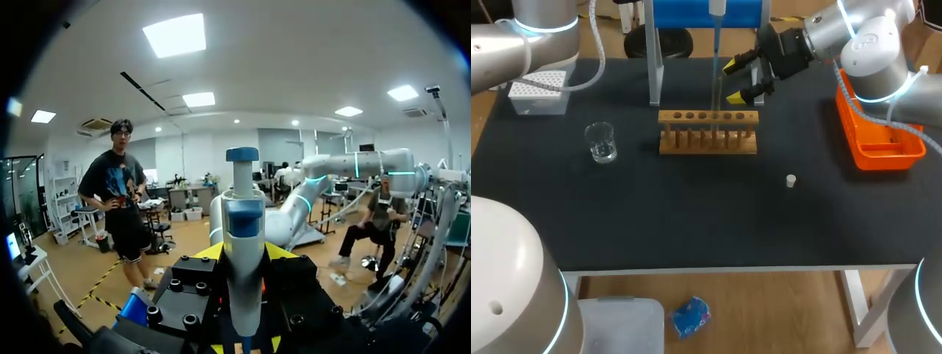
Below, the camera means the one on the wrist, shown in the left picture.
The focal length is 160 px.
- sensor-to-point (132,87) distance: 1.62 m
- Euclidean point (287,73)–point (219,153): 3.67 m
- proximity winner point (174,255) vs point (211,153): Point (174,255)
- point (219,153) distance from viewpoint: 5.18 m
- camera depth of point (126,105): 2.07 m
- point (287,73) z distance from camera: 1.88 m
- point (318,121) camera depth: 4.17 m
